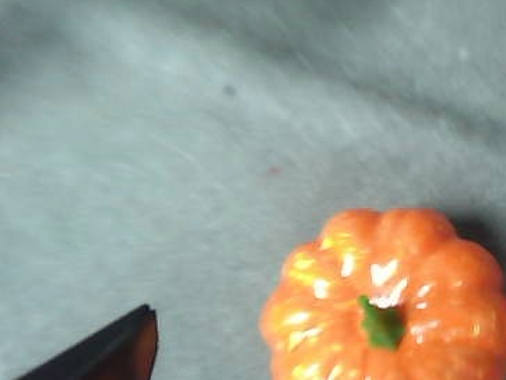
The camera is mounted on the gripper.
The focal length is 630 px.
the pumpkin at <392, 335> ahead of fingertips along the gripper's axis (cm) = 3.9
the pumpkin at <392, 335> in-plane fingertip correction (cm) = right by 1.2, then down by 3.1
